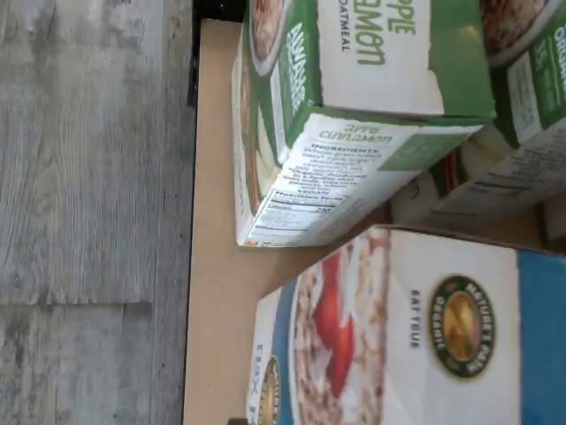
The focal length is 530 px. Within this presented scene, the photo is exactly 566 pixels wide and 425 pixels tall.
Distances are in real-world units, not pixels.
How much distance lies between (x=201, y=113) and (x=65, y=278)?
0.535 feet

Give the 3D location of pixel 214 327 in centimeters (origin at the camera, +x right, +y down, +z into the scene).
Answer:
(-4.9, 6.7, 34.2)

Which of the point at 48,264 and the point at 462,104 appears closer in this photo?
the point at 462,104

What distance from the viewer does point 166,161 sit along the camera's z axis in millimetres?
447

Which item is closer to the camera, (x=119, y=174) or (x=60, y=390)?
(x=60, y=390)

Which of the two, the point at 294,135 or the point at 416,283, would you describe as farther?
the point at 294,135

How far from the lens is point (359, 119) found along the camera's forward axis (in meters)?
0.17

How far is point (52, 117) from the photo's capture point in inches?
17.37

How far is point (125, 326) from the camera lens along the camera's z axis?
0.41 m

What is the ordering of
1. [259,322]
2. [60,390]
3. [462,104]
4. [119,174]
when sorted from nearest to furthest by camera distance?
[462,104]
[259,322]
[60,390]
[119,174]

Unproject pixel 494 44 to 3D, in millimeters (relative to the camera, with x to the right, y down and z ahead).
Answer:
(98, -85, 257)

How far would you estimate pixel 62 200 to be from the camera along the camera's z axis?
0.42 meters

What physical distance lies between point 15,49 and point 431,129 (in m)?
0.41

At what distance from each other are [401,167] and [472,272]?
0.07 m

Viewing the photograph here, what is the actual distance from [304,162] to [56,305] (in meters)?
0.28

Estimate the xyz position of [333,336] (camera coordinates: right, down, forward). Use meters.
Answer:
(0.015, 0.040, 0.186)

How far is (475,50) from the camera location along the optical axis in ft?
0.60

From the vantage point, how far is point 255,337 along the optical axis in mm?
335

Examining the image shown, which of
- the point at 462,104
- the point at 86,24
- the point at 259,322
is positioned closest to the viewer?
the point at 462,104

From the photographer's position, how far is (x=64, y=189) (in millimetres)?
426

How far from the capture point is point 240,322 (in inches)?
13.58

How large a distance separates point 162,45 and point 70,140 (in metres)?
0.12
